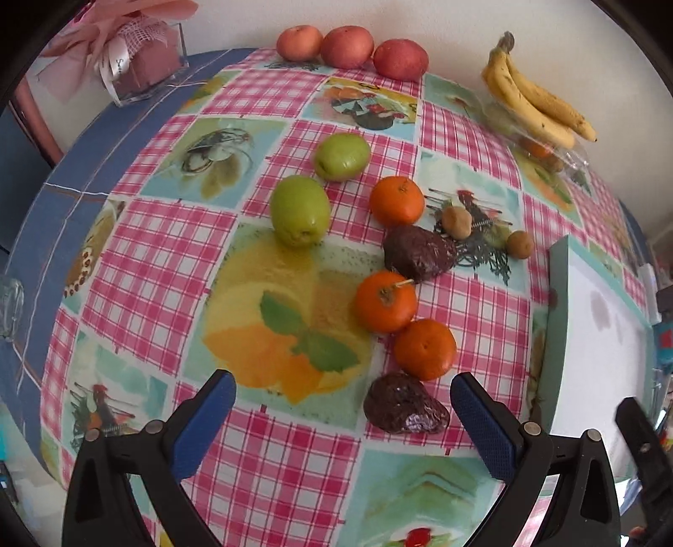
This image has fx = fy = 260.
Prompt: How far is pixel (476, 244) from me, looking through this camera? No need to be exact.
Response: 0.19 m

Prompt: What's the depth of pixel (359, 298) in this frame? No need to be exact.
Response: 0.14 m

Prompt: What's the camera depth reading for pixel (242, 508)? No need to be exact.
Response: 0.11 m

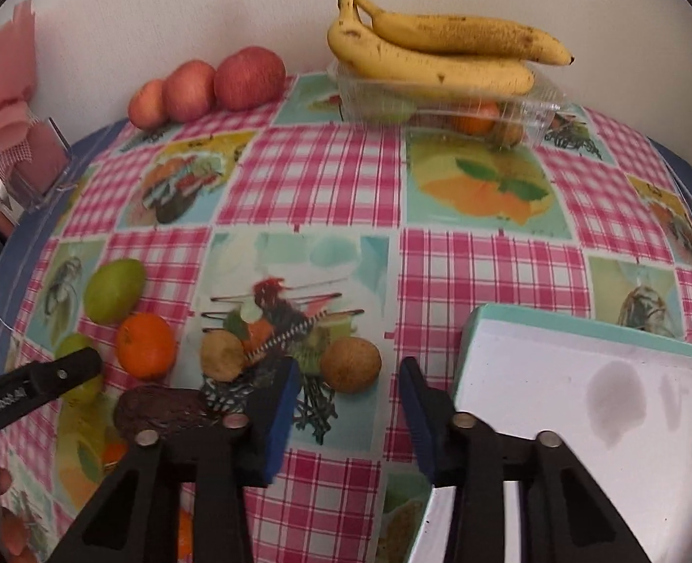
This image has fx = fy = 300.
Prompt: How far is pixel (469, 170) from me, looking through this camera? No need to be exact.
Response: 0.19 m

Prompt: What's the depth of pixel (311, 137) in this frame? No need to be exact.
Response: 0.22 m

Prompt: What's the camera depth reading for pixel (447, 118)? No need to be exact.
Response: 0.20 m

